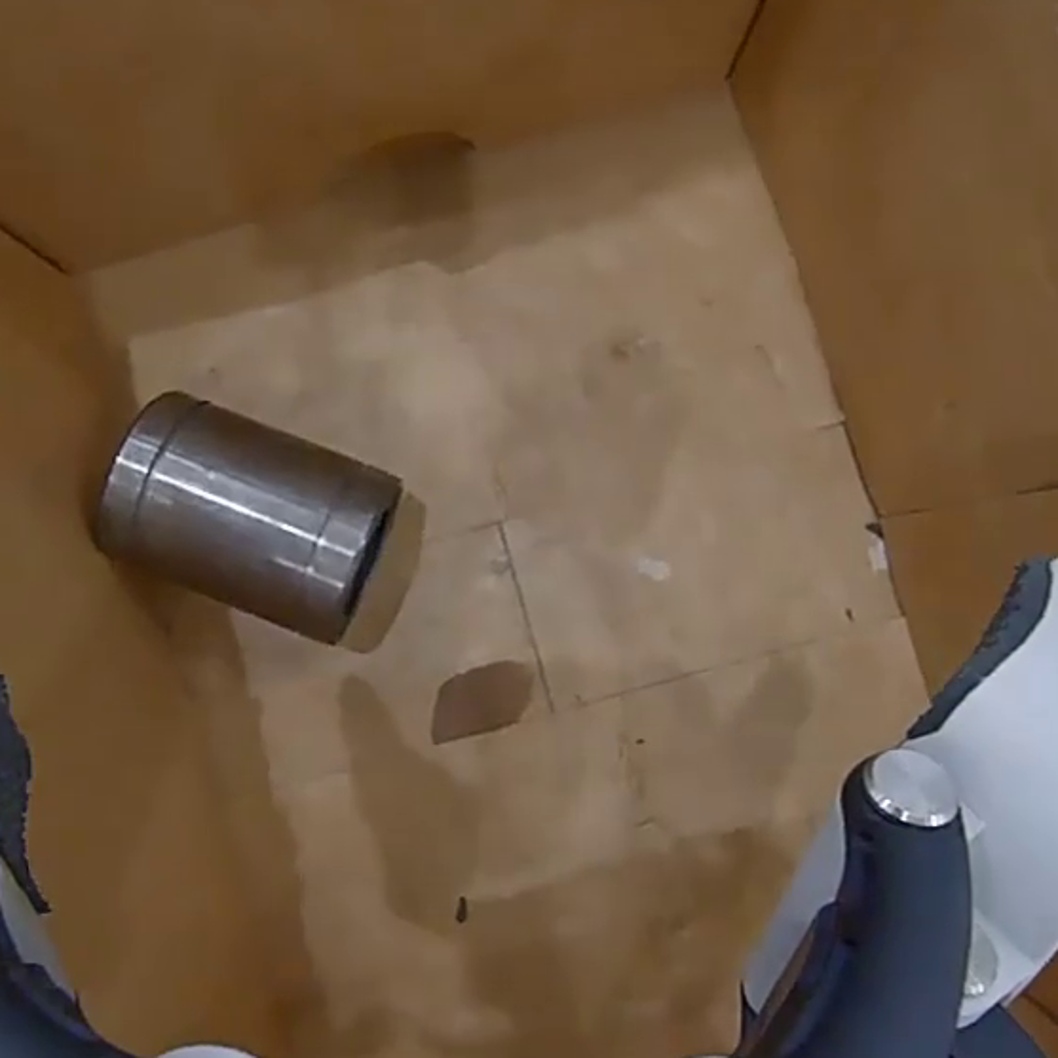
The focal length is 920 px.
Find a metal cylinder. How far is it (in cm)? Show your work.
Pixel: (263, 521)
Edges: (227, 605), (295, 436)
Apparent size = √((295 - 227)² + (605 - 436)²) = 182 px
Physical size ≈ 4.9 cm
Distance = focal length × physical size / apparent size = 920 × 4.9 / 182 = 24.8 cm
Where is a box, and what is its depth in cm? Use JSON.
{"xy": [827, 90], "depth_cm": 22.6}
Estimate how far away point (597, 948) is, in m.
0.277
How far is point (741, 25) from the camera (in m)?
0.248
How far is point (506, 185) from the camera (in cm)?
28.7
